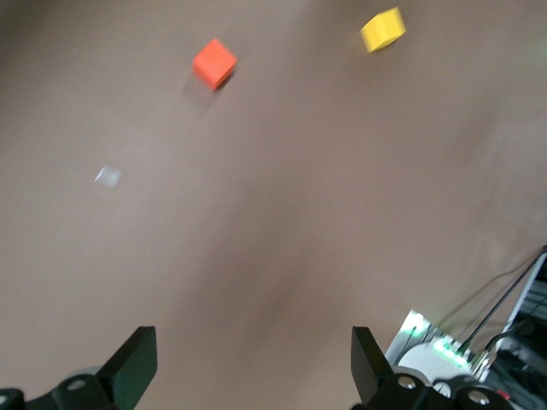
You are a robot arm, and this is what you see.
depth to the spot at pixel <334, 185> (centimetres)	65
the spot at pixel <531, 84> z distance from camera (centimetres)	79
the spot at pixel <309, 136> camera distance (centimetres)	63
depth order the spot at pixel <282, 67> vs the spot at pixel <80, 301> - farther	spot at pixel <282, 67>
